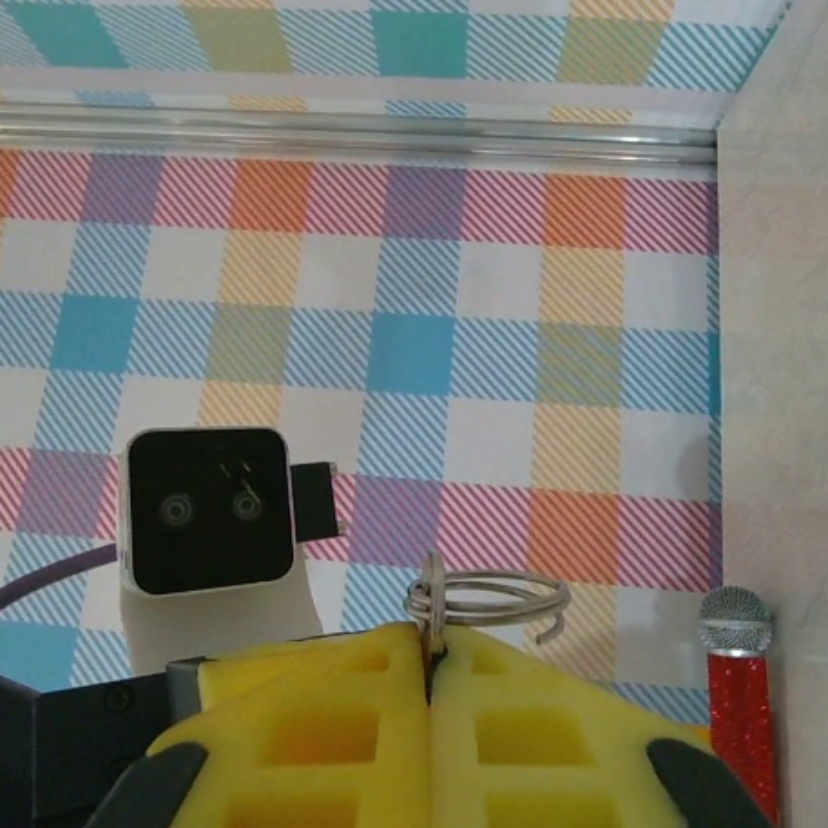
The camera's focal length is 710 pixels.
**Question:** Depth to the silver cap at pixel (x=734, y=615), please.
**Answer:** 489 millimeters

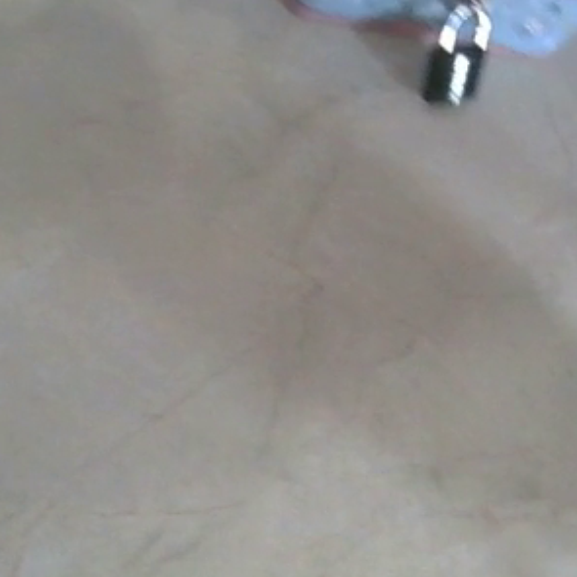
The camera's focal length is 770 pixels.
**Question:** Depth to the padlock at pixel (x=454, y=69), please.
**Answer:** 394 millimeters

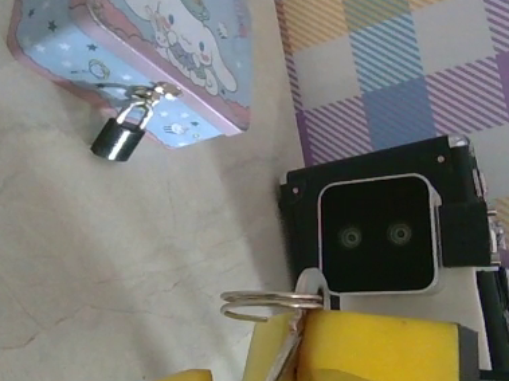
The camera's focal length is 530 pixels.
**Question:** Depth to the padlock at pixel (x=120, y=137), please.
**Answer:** 371 millimeters

